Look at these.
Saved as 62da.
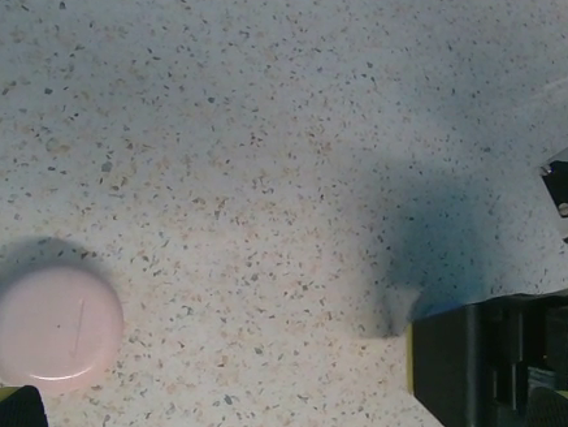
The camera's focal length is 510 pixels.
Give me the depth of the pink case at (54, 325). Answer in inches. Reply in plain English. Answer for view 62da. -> The distance between the lens and the pink case at (54, 325) is 7.1 inches.
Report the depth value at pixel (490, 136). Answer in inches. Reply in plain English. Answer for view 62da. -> The camera sees pixel (490, 136) at a depth of 14.1 inches.
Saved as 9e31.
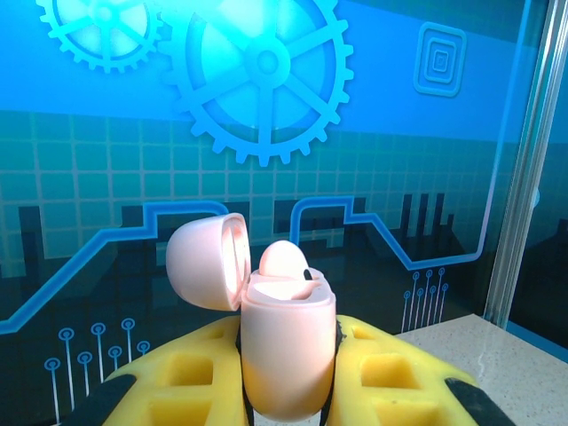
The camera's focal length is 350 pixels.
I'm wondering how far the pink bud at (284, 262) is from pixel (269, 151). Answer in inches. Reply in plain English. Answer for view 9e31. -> The distance of pixel (269, 151) from the pink bud at (284, 262) is about 17.4 inches.
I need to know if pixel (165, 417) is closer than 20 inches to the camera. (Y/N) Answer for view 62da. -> Y
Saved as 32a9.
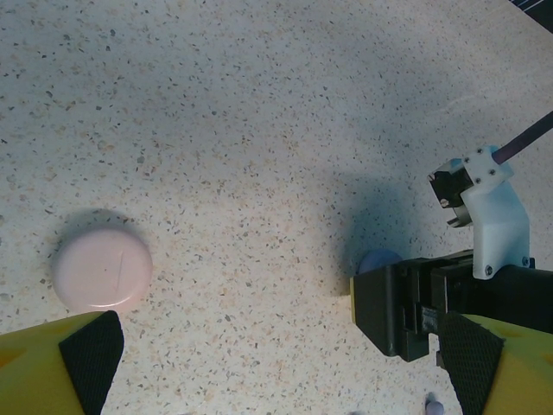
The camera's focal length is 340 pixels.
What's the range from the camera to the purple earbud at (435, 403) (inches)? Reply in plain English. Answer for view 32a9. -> Seen from the camera, the purple earbud at (435, 403) lies at a depth of 12.1 inches.
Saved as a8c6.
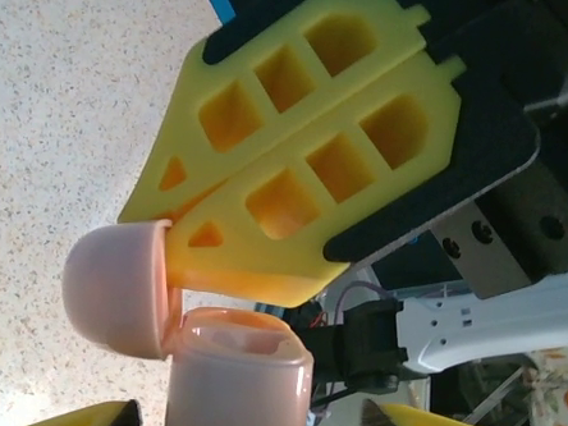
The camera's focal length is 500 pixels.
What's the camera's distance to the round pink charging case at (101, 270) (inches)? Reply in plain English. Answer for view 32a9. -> From the lens, the round pink charging case at (101, 270) is about 6.9 inches away.
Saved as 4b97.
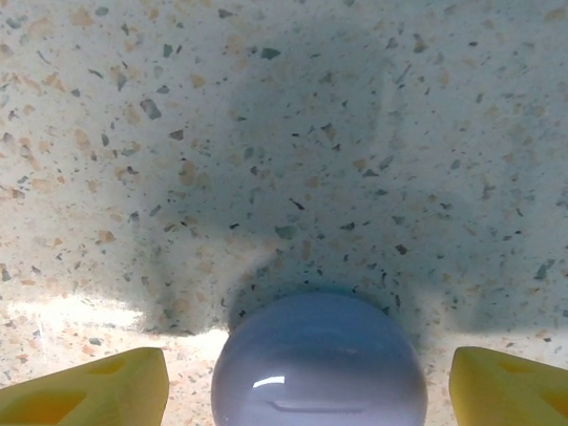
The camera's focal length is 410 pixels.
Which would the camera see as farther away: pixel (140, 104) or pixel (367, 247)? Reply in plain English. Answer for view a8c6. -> Between pixel (140, 104) and pixel (367, 247), the object deeper in the scene is pixel (140, 104).
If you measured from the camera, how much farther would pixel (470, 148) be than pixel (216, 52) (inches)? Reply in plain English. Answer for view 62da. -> How much farther pixel (470, 148) is than pixel (216, 52) from the camera: 3.4 inches.
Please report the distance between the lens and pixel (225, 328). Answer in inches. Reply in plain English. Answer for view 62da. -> Pixel (225, 328) appears at a camera distance of 9.3 inches.
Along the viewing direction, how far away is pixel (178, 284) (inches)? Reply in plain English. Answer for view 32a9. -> Along the camera's viewing axis, pixel (178, 284) is 8.4 inches out.
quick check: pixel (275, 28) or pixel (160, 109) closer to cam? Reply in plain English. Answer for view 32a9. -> From the camera's viewpoint, the closer of pixel (275, 28) and pixel (160, 109) is pixel (160, 109).
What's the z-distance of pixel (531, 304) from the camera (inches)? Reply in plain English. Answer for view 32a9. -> In camera coordinates, pixel (531, 304) has a depth of 6.7 inches.
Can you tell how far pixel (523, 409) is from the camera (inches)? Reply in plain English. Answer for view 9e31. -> The depth at pixel (523, 409) is 20.8 inches.
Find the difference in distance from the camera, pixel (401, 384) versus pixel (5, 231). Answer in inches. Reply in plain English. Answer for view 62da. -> Seen from the camera, pixel (401, 384) lies further off than pixel (5, 231) by about 3.3 inches.
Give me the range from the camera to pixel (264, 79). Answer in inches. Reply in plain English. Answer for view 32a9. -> The z-distance from the camera to pixel (264, 79) is 10.5 inches.
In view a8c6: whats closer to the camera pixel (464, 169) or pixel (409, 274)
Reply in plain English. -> The nearer to the camera, of pixel (464, 169) and pixel (409, 274), is pixel (464, 169).
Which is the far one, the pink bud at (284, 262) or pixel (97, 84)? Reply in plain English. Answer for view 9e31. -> Between the pink bud at (284, 262) and pixel (97, 84), the more distant from the lens is pixel (97, 84).
